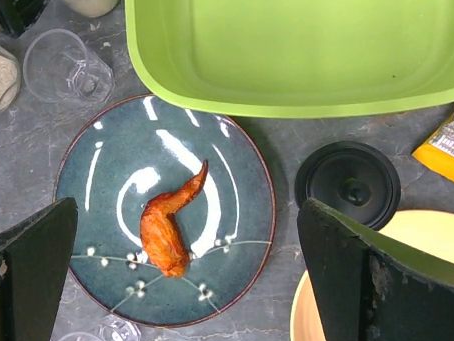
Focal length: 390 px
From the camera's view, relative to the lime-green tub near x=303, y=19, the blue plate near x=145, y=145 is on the left.
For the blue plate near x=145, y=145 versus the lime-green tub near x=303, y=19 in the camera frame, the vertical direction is down.
